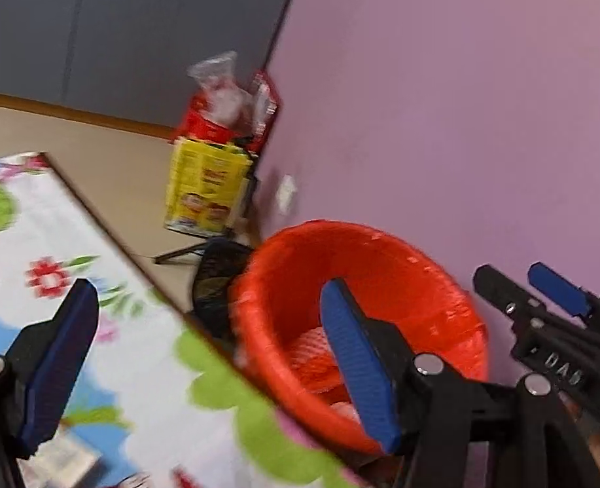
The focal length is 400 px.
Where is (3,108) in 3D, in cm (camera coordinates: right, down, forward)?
(-129.2, -57.4, 134.8)

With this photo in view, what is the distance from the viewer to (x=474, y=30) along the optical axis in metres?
0.53

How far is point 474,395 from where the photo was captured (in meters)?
0.08

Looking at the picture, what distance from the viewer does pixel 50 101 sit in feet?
4.57

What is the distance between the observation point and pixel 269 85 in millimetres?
1463

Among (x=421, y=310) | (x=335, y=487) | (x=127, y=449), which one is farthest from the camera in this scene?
(x=421, y=310)

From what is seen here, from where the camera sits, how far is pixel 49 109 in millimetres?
1421

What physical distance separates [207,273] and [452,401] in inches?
20.49

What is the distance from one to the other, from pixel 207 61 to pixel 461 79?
106.5 cm

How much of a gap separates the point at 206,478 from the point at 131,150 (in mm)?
1518

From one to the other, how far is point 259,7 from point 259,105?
40.6 cm

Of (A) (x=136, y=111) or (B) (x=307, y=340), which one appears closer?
(B) (x=307, y=340)

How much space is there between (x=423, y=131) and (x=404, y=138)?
0.178 ft

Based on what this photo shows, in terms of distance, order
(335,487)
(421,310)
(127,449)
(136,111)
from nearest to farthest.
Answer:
(127,449) → (335,487) → (421,310) → (136,111)

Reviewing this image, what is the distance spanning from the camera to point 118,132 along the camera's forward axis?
1.56 m

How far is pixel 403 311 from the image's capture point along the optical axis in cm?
48.2

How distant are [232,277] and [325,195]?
1.467 feet

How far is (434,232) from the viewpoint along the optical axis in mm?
599

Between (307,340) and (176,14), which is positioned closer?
(307,340)

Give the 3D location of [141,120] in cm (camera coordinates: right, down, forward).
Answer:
(-67.3, -52.6, 157.7)

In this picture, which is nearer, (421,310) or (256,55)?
(421,310)

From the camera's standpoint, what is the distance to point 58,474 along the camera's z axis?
17.3cm

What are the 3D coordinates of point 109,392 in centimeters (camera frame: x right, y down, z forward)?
(-12.4, 10.7, 24.2)
